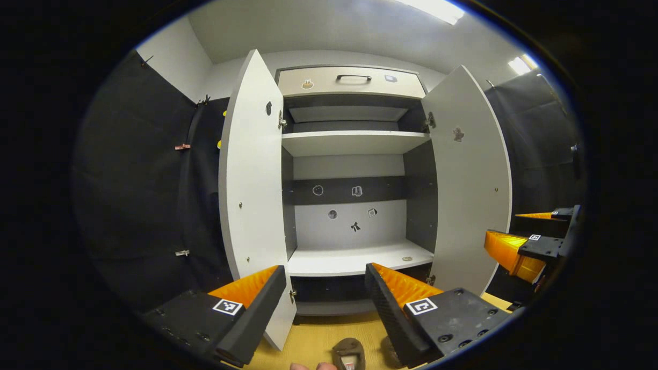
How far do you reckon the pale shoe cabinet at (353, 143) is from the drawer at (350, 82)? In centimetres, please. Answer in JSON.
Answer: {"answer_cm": 24.7}
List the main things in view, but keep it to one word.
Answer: Cabinet
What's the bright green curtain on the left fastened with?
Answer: It's black, not green
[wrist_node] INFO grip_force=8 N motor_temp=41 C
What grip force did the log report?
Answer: 8 N
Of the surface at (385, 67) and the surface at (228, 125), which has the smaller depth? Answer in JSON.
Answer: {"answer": "surface at (228, 125)"}
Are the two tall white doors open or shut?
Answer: Both open
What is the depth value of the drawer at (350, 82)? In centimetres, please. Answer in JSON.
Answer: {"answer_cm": 48.4}
